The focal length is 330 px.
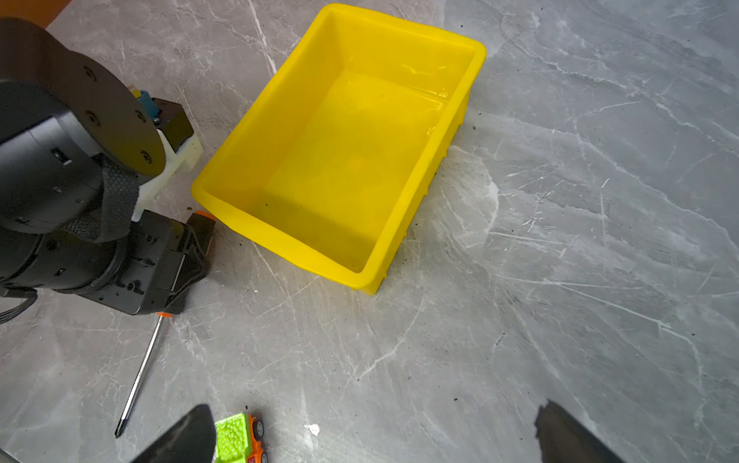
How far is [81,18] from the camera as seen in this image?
0.544 meters

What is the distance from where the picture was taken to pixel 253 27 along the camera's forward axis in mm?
473

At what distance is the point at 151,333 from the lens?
1.057 feet

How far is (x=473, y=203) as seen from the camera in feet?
1.067

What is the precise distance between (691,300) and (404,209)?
25.1 centimetres

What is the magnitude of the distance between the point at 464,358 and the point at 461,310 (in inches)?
1.51

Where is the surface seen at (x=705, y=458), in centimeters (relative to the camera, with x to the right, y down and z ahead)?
(24.1, 15.2, 22.5)

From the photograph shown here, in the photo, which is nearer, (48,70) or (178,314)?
(48,70)

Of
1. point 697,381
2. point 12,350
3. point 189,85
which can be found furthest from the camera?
point 189,85

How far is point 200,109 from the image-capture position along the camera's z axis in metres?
0.428

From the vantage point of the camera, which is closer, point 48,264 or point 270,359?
point 48,264

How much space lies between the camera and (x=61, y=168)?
0.460 ft

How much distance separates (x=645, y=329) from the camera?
261mm

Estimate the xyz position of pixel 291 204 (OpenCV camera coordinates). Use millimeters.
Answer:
(-82, -26, 348)

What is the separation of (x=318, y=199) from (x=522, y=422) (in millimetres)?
261

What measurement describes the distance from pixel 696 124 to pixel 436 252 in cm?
29.1

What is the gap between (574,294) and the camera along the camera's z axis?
0.279 m

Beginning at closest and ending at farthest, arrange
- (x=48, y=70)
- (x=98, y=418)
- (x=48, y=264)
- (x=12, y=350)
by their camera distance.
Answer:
(x=48, y=70)
(x=48, y=264)
(x=98, y=418)
(x=12, y=350)

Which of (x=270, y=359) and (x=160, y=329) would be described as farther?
(x=160, y=329)

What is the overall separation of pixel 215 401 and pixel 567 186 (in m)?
0.379

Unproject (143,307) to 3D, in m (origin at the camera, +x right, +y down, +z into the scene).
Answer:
(-0.160, 0.051, 0.236)

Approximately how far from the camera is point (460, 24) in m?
0.421

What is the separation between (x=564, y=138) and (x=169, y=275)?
1.261 feet
